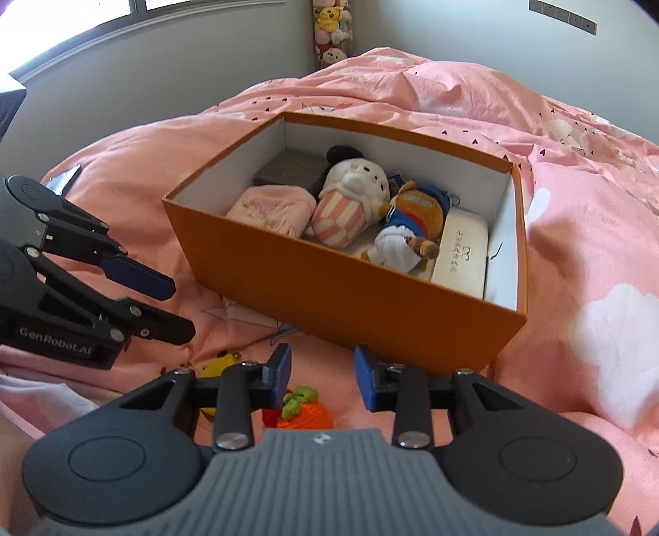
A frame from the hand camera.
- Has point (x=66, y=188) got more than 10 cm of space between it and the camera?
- Yep
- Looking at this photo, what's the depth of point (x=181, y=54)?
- Somewhere near 111.2 cm.
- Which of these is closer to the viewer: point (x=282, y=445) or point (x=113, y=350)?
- Should be point (x=282, y=445).
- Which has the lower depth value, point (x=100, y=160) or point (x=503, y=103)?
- point (x=100, y=160)
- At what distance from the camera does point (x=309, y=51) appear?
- It's about 174.5 cm away.
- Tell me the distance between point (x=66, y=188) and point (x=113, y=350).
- About 28.2 cm.
